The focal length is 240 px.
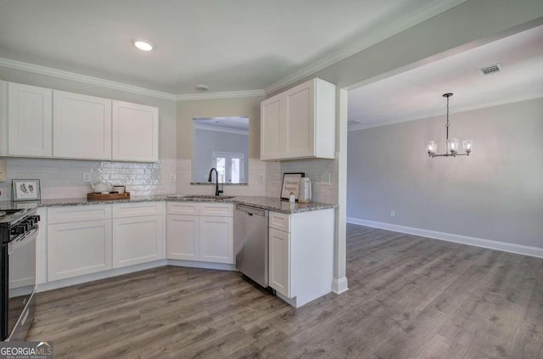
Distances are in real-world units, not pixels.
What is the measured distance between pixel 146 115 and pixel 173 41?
4.04 feet

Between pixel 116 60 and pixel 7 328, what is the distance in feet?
8.23

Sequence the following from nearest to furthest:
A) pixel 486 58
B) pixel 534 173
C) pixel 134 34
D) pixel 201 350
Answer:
pixel 201 350 < pixel 134 34 < pixel 486 58 < pixel 534 173

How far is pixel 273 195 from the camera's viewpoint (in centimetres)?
335

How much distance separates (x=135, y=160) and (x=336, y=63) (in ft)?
8.94

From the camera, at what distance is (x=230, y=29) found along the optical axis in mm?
2072

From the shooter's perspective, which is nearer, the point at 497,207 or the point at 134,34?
the point at 134,34

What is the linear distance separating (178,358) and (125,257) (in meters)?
1.67

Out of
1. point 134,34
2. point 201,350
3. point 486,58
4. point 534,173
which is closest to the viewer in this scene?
point 201,350

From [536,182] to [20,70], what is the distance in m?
7.09

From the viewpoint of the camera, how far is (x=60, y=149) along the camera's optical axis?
2664 millimetres

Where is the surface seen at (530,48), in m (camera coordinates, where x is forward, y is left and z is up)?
(2.35, -2.55, 1.29)

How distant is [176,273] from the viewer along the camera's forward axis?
9.46 ft

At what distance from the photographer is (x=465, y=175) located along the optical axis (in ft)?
14.3

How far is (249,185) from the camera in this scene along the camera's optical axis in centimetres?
357

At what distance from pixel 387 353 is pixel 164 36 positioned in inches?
123

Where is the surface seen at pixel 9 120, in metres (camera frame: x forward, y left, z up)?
(2.42, 2.66, 0.60)

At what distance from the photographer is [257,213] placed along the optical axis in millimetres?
2490

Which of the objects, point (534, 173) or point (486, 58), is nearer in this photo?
point (486, 58)

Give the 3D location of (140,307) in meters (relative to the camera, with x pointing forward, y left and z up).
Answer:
(2.14, 1.18, -1.15)

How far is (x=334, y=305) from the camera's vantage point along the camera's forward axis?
87.4 inches

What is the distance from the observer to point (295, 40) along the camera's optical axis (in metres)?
2.23
